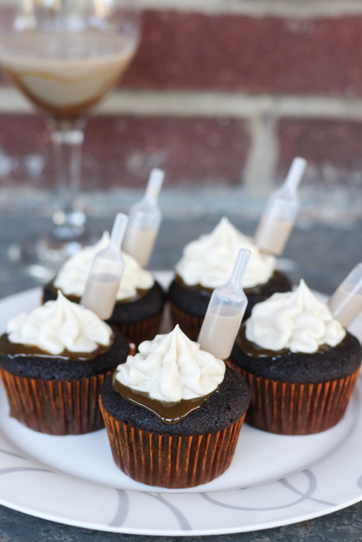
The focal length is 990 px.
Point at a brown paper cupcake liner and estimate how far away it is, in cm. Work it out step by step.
Position in the image: (170, 453)
Opposite edges: (110, 447), (231, 459)
Apparent size = √((231 − 110)² + (459 − 447)²) = 122 px
Actual size ≈ 5.6 cm
Distance from the camera = focal length × actual size ÷ apparent size = 990 × 5.6 ÷ 122 = 45.4 cm
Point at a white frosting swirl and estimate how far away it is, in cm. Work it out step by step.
Position in the image: (171, 368)
Opposite edges: (117, 367), (224, 369)
Apparent size = √((224 − 117)² + (369 − 367)²) = 107 px
Actual size ≈ 5.0 cm
Distance from the camera = focal length × actual size ÷ apparent size = 990 × 5.0 ÷ 107 = 46.3 cm
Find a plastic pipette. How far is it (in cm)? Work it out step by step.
Position in the image: (226, 312)
Opposite edges: (213, 354), (245, 248)
Apparent size = √((245 − 213)² + (354 − 248)²) = 111 px
Actual size ≈ 5.3 cm
Distance from the camera = focal length × actual size ÷ apparent size = 990 × 5.3 ÷ 111 = 47.3 cm
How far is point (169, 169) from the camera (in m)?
0.81
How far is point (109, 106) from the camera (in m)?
0.79
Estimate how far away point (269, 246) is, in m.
0.60
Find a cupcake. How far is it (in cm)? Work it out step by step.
Position in the image: (173, 412)
Opposite edges: (172, 487), (176, 326)
Apparent size = √((176 − 172)² + (487 − 326)²) = 161 px
Actual size ≈ 7.4 cm
Distance from the camera = focal length × actual size ÷ apparent size = 990 × 7.4 ÷ 161 = 45.5 cm
